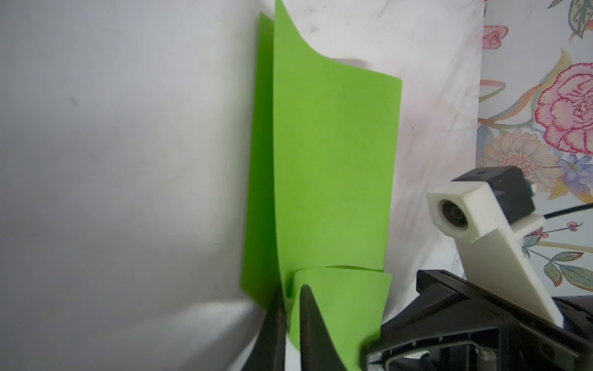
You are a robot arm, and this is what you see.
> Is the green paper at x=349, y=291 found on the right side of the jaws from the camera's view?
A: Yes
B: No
A
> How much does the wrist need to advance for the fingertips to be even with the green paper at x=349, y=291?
2cm
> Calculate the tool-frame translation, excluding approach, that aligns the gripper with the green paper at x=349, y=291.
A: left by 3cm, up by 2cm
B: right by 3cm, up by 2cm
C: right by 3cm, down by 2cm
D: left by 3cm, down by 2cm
C
